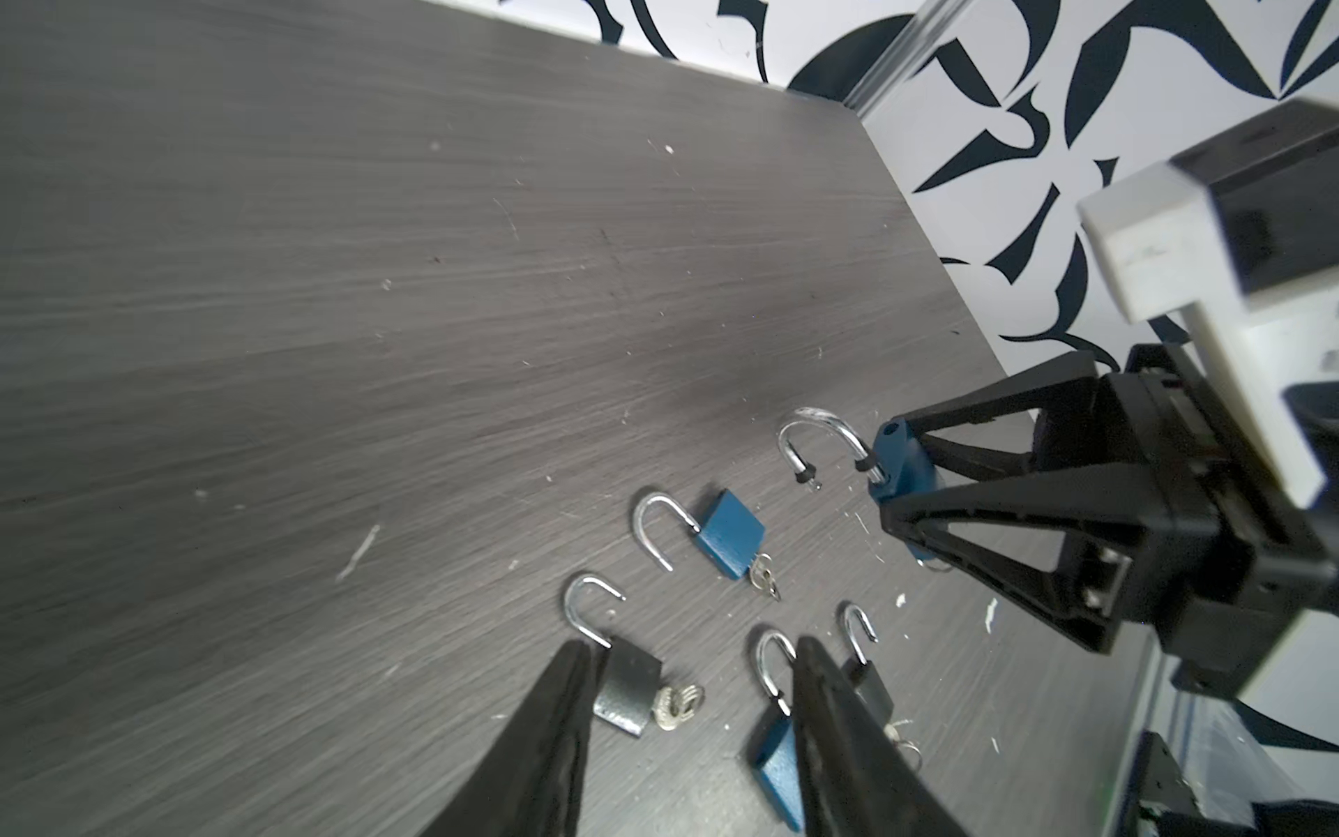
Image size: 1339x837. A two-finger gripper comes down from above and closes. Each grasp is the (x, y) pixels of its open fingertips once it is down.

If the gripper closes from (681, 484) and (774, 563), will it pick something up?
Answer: Yes

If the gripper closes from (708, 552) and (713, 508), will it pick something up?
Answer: No

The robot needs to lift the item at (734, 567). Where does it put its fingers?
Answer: [[706, 590], [715, 476]]

